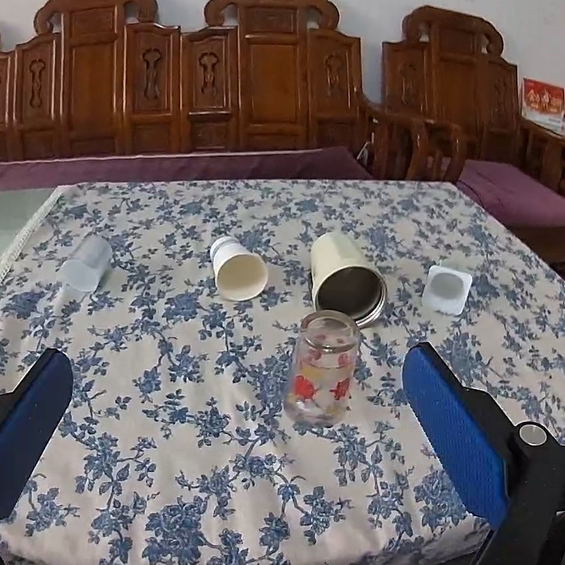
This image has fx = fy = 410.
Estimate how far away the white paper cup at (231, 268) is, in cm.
54.9
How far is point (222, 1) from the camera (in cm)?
139.9
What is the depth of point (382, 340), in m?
0.476
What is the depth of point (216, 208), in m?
0.817
